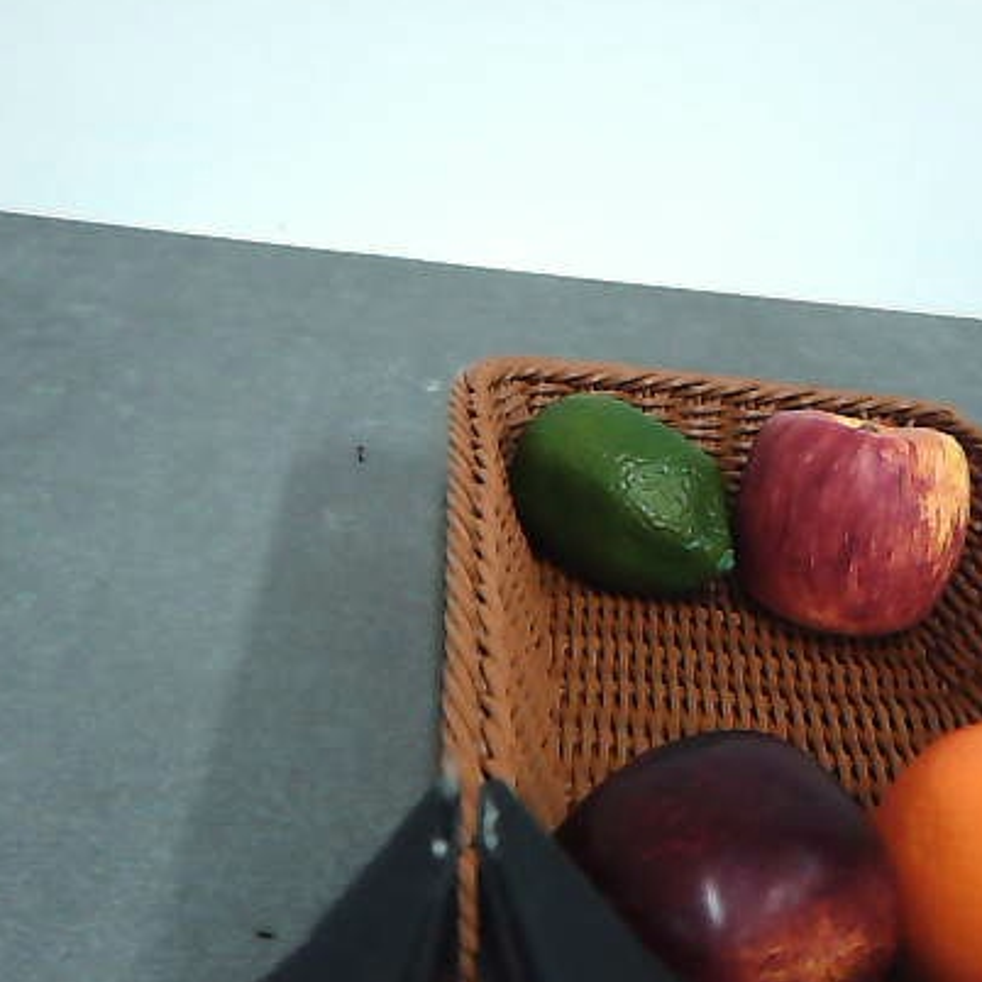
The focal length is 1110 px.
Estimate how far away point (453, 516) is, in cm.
30.6
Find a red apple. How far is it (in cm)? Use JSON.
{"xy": [851, 514], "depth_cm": 33.2}
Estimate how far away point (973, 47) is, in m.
0.655
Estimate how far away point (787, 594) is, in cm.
35.2
